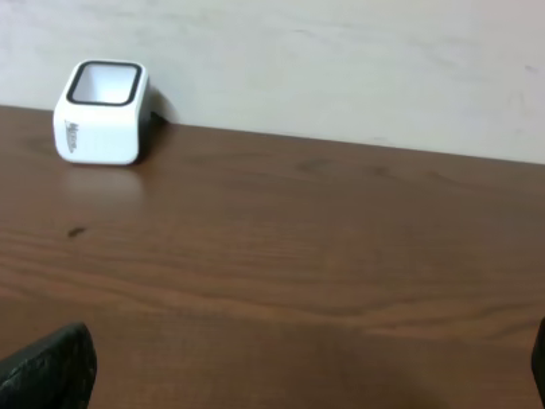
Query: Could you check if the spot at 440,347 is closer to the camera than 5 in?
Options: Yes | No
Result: No
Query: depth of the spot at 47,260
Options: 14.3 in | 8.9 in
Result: 14.3 in
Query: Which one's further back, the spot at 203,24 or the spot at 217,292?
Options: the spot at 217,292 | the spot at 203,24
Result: the spot at 203,24
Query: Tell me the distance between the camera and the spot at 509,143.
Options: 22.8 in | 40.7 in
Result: 22.8 in
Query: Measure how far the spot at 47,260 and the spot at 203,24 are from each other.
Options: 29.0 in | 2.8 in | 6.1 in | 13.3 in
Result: 13.3 in
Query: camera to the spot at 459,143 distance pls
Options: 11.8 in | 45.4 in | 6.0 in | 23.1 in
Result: 23.1 in
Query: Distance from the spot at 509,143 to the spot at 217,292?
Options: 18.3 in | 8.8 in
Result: 18.3 in
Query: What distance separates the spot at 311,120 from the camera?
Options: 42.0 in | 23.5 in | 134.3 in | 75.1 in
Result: 23.5 in
